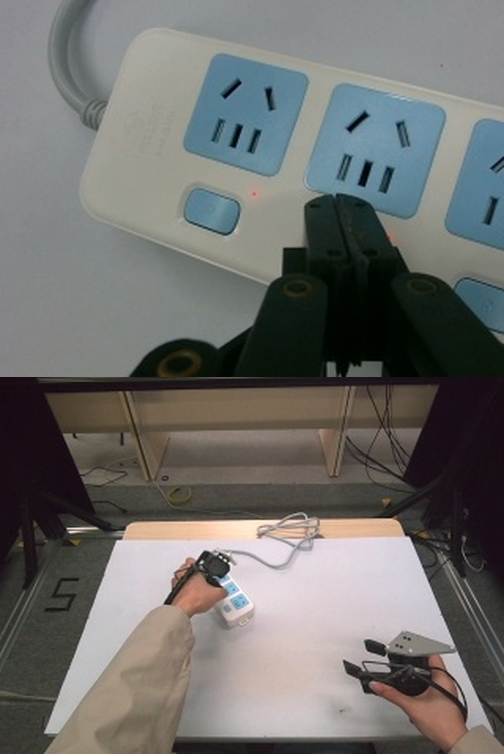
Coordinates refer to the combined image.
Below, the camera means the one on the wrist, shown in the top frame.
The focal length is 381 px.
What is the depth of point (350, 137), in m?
0.11
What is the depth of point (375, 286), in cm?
7.5
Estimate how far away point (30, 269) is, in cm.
16.2
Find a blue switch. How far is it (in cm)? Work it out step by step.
Location: (212, 208)
Edges: (206, 226), (218, 194)
Apparent size = √((218 − 206)² + (226 − 194)²) = 34 px
True size ≈ 1.1 cm
Depth = focal length × true size ÷ apparent size = 381 × 1.1 ÷ 34 = 12.3 cm
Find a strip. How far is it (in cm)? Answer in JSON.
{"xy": [151, 123], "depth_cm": 12.7}
